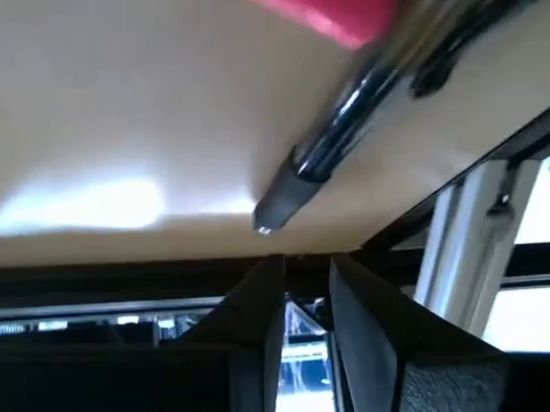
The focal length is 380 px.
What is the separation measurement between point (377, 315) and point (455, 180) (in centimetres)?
5.4

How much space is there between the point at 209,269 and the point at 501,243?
0.122 meters

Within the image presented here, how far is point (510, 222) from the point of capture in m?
0.108

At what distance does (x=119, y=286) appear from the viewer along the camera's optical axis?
0.595 feet

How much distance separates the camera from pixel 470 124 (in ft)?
0.252

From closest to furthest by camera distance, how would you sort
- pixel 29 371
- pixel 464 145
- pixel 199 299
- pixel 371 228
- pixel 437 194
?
1. pixel 29 371
2. pixel 464 145
3. pixel 437 194
4. pixel 371 228
5. pixel 199 299

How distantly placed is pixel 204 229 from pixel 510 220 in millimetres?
99

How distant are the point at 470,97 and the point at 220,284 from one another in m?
0.139

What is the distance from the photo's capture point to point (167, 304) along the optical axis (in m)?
0.179

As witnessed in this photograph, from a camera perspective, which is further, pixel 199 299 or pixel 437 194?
pixel 199 299

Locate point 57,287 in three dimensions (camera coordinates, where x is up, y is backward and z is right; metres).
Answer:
(-0.037, -0.172, -0.099)

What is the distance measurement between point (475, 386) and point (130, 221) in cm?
10.8

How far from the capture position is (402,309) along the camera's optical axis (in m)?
0.072

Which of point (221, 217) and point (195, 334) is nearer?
point (195, 334)

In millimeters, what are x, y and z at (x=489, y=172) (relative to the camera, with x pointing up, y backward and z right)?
(9, -99, 57)

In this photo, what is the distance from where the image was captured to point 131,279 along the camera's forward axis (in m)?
0.179

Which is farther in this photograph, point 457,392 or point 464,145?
point 464,145

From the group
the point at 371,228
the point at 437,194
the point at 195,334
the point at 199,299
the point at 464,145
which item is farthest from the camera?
the point at 199,299

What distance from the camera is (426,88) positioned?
0.063m

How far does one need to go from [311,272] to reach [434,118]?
0.122 m

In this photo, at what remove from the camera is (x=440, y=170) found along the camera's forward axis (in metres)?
0.097

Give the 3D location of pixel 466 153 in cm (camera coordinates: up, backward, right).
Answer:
(1.3, -8.9, 4.6)

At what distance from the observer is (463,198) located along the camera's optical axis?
4.22 inches
